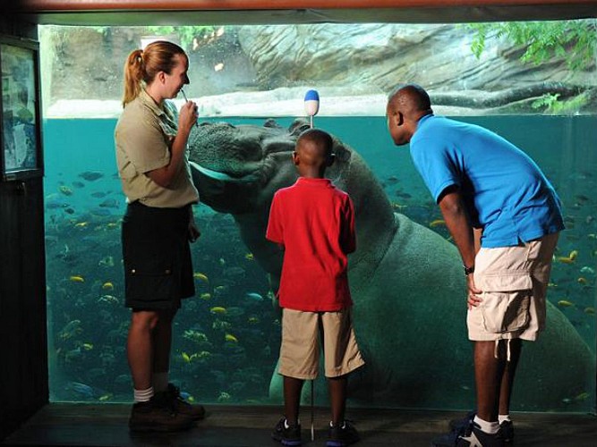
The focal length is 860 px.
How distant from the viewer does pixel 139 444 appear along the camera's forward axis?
12.7 feet

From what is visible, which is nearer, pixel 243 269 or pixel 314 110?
pixel 314 110

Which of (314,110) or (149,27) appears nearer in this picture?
(314,110)

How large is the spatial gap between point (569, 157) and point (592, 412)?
1310 mm

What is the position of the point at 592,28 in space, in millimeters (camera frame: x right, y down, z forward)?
(1501, -997, 4400)

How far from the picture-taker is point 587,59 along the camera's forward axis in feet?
14.6

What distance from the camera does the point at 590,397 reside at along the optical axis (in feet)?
14.8

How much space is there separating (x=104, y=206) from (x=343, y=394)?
1.97 meters

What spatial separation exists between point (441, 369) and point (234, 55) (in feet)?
6.71

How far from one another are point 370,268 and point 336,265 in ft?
3.84

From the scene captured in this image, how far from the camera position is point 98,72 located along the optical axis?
15.6 feet

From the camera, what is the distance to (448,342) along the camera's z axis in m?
4.69

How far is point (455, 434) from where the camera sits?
12.4 feet

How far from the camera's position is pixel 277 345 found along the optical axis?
488 centimetres

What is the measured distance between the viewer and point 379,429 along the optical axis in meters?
4.14

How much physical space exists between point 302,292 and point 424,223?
1460 mm

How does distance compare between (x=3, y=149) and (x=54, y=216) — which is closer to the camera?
(x=3, y=149)

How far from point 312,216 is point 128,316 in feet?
5.47

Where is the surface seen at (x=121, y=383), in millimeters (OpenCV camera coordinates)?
(-1000, 902, 4890)

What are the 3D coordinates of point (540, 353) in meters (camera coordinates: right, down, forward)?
(1.32, 0.71, 4.72)

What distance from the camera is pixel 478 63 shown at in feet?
15.2
